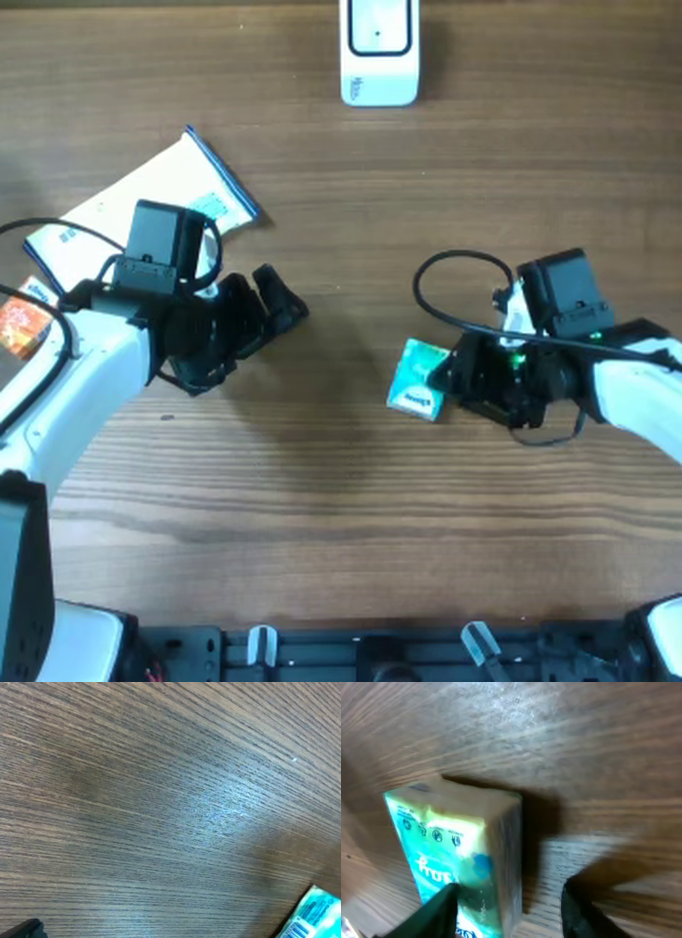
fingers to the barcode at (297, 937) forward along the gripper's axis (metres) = 0.08
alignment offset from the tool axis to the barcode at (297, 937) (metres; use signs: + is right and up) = [+0.07, -0.09]
